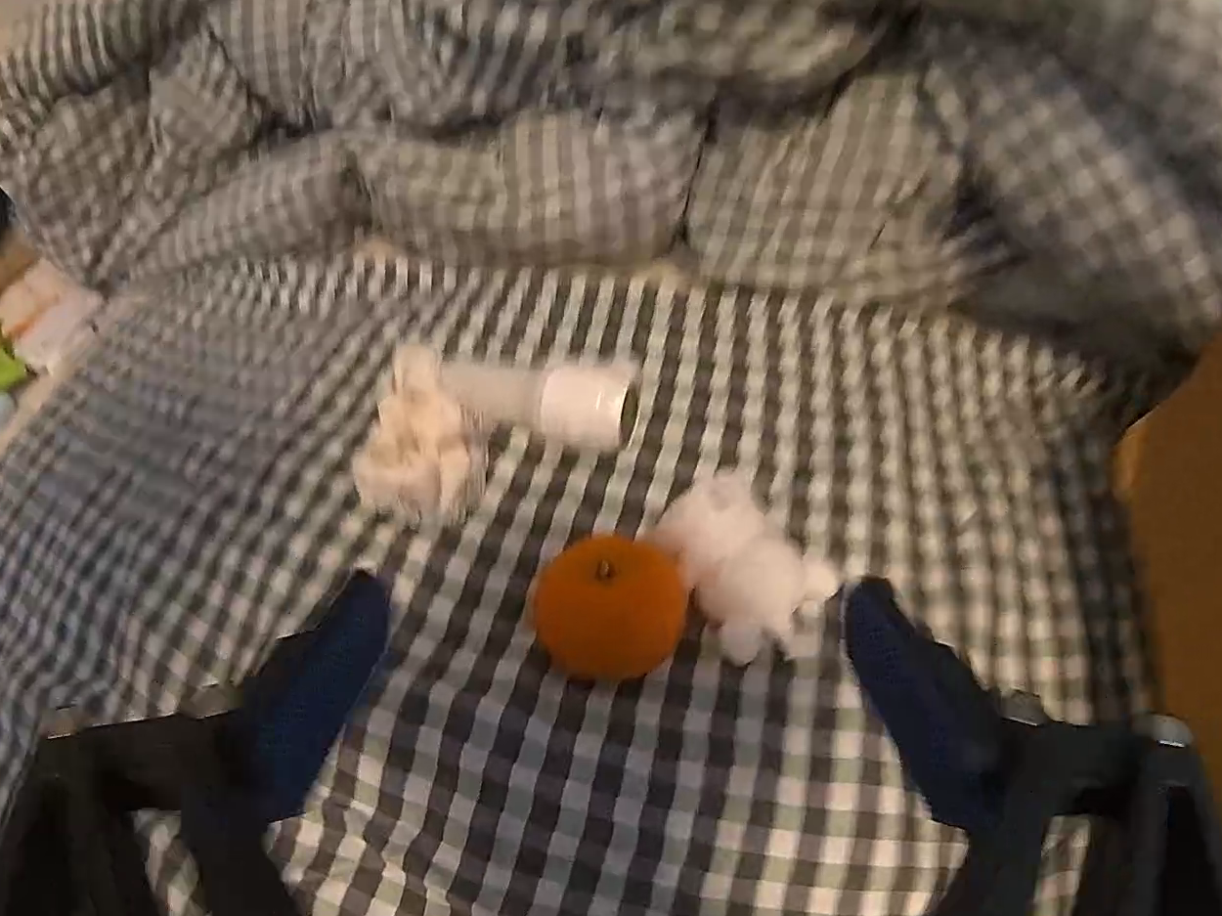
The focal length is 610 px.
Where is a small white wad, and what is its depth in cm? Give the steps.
Location: (747, 566)
Opposite edges: (704, 614), (784, 534)
Apparent size = sqrt((784 - 704)**2 + (614 - 534)**2) = 113 px
True size ~ 4.3 cm
Distance = focal length * true size / apparent size = 610 * 4.3 / 113 = 23.2 cm
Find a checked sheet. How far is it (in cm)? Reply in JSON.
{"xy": [620, 830], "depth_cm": 16.9}
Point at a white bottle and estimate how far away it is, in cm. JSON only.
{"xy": [551, 400], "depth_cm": 27.5}
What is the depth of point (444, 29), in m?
0.32
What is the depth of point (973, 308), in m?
0.34
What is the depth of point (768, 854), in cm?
15.9
